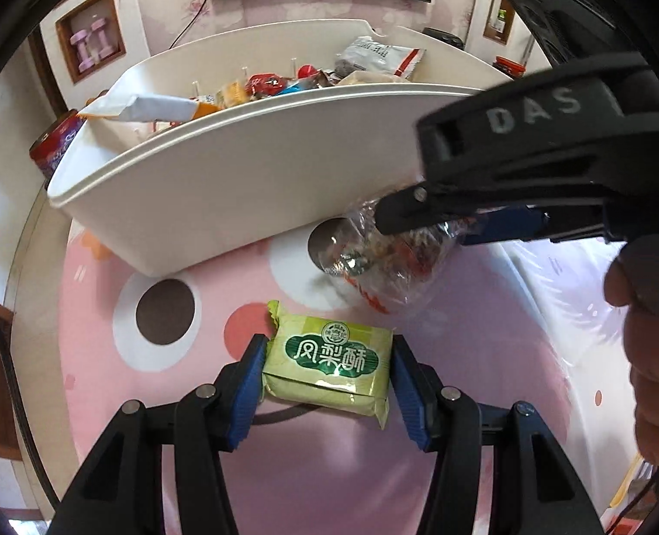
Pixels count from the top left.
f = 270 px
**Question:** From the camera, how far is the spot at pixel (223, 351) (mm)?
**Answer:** 118 millimeters

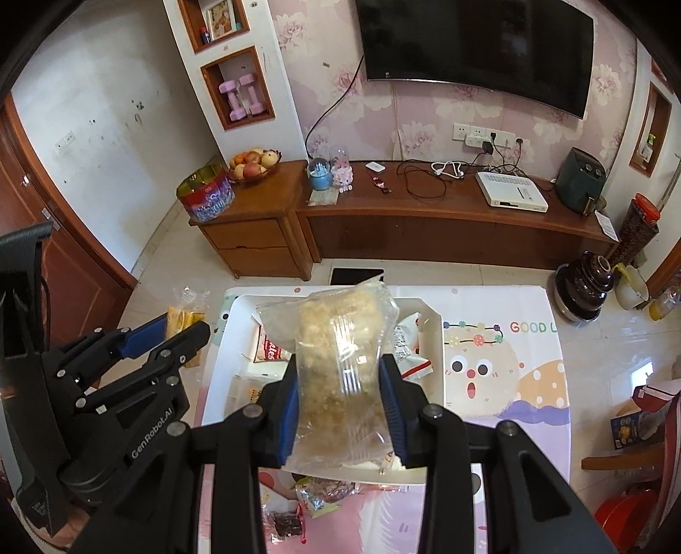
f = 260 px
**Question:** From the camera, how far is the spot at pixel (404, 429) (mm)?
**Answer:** 75 millimeters

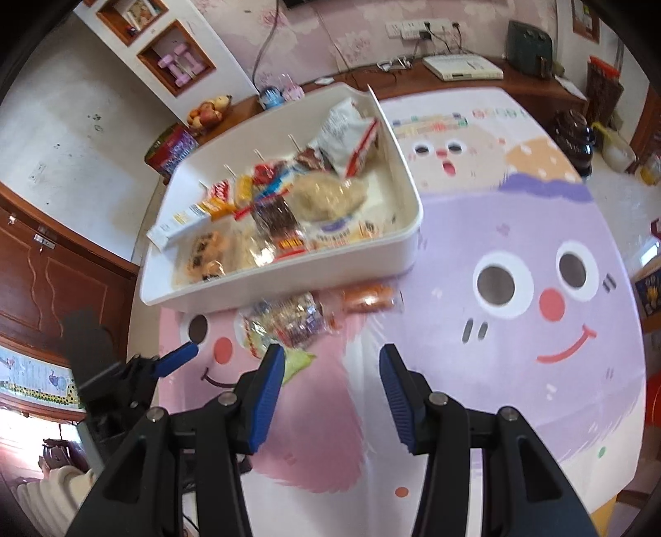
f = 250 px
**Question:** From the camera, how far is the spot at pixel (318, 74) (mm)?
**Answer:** 979 millimeters

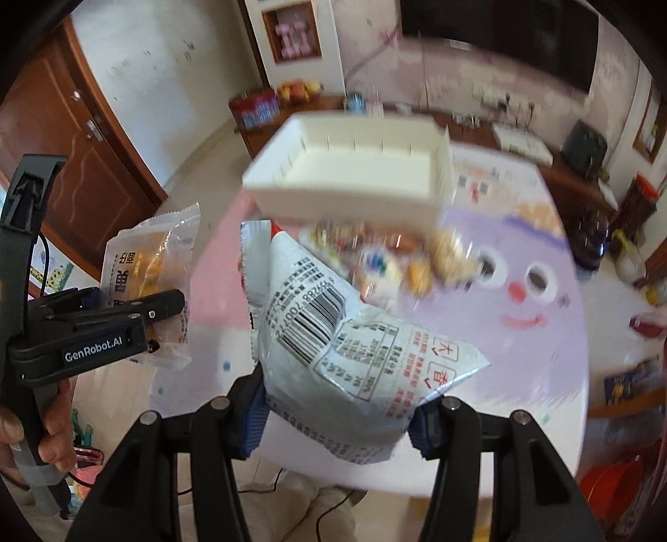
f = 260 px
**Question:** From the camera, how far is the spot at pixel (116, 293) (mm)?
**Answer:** 145 millimeters

